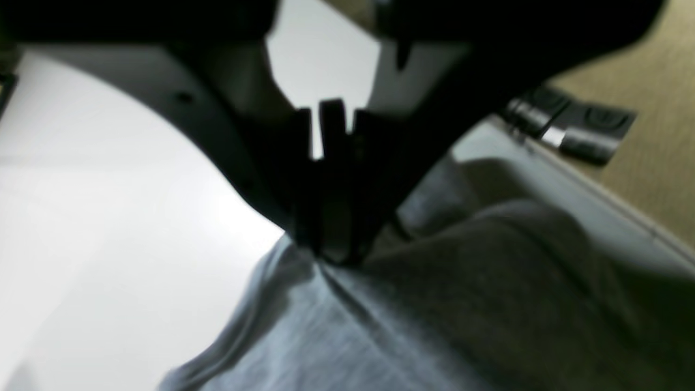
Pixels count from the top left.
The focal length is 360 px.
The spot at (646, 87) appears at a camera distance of 806 mm.
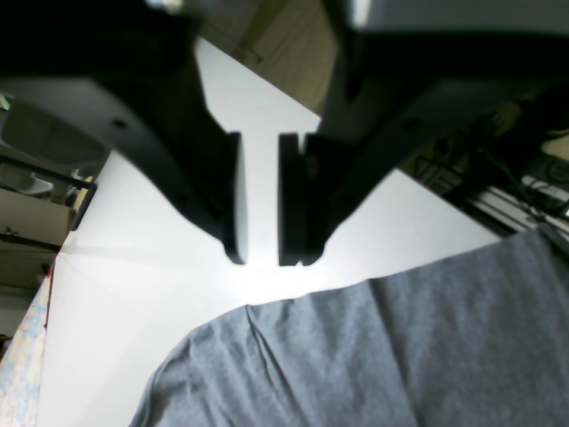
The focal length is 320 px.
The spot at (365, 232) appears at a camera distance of 235 mm.
